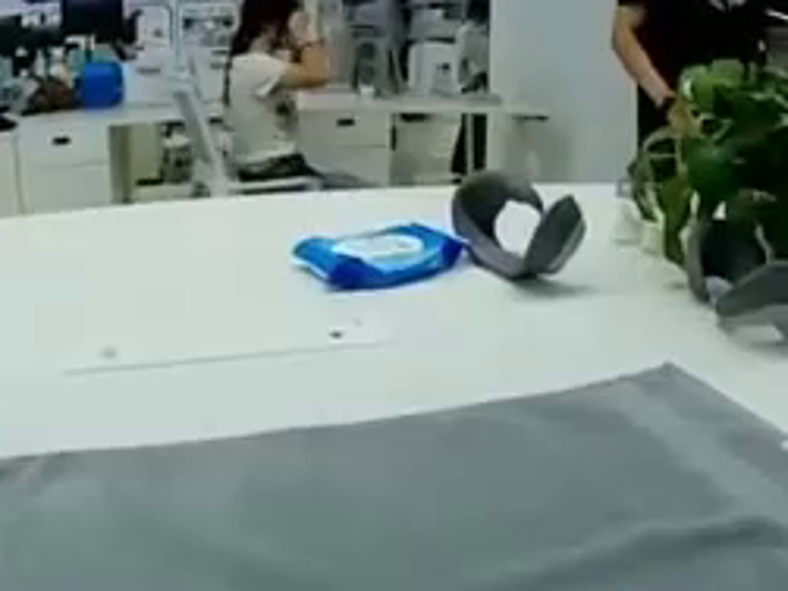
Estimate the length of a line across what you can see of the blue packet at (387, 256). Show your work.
Physical span ≈ 18.8 cm
Edges: (305, 268), (463, 246)
Span in pixels = √((463 - 305)² + (268 - 246)²) = 160 px
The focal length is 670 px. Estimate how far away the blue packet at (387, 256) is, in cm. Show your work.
Distance = focal length × physical span / span in pixels = 670 × 18.8 / 160 = 78.7 cm
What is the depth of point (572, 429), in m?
0.448
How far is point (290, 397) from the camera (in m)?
0.490
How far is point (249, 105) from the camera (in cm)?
215.1
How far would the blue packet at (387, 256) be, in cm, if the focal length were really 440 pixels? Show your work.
Distance = focal length × physical span / span in pixels = 440 × 18.8 / 160 = 51.7 cm
